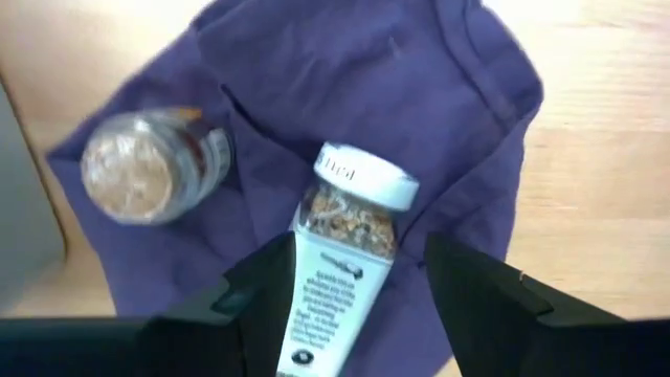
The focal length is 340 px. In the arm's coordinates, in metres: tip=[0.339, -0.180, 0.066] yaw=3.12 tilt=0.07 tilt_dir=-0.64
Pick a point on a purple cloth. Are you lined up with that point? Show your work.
Purple cloth: at (419, 94)
Spot straight below the gripper: (365, 217)
Offset right in the image ≈ 0.024 m
Offset up in the image ≈ 0.045 m
Image right, in the arm's axes = (cos(yaw), sin(yaw)) = (cos(3.12), sin(3.12)) = (-1.000, 0.022)
Image up, in the arm's axes = (-sin(yaw), cos(yaw)) = (-0.022, -1.000)
Move = offset right × image right + offset up × image up = 0.024 × (-1.000, 0.022) + 0.045 × (-0.022, -1.000) = (-0.025, -0.044) m
Goal = tip + move = (0.339, -0.180) + (-0.025, -0.044) = (0.314, -0.224) m
Distance to move = √((-0.025)² + (-0.044)²) = 0.051 m
Lined up (within 0.02 m)? 0.051 ≥ 0.02, so no
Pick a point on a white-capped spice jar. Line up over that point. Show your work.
White-capped spice jar: at (345, 246)
Spot straight below the gripper: (365, 217)
Offset right in the image ≈ -0.007 m
Offset up in the image ≈ -0.010 m
Image right, in the arm's axes = (cos(yaw), sin(yaw)) = (cos(3.12), sin(3.12)) = (-1.000, 0.022)
Image up, in the arm's axes = (-sin(yaw), cos(yaw)) = (-0.022, -1.000)
Move = offset right × image right + offset up × image up = -0.007 × (-1.000, 0.022) + (-0.010) × (-0.022, -1.000) = (0.007, 0.010) m
Goal = tip + move = (0.339, -0.180) + (0.007, 0.010) = (0.346, -0.170) m
Distance to move = √(0.007² + 0.010²) = 0.012 m
Already lined up (within 0.02 m)? 0.012 < 0.02, so yes
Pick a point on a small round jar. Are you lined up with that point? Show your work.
Small round jar: at (146, 168)
Spot straight below the gripper: (365, 217)
Offset right in the image ≈ -0.074 m
Offset up in the image ≈ 0.023 m
Image right, in the arm's axes = (cos(yaw), sin(yaw)) = (cos(3.12), sin(3.12)) = (-1.000, 0.022)
Image up, in the arm's axes = (-sin(yaw), cos(yaw)) = (-0.022, -1.000)
Move = offset right × image right + offset up × image up = -0.074 × (-1.000, 0.022) + 0.023 × (-0.022, -1.000) = (0.073, -0.025) m
Goal = tip + move = (0.339, -0.180) + (0.073, -0.025) = (0.412, -0.205) m
Distance to move = √(0.073² + (-0.025)²) = 0.077 m
Lined up (within 0.02 m)? 0.077 ≥ 0.02, so no
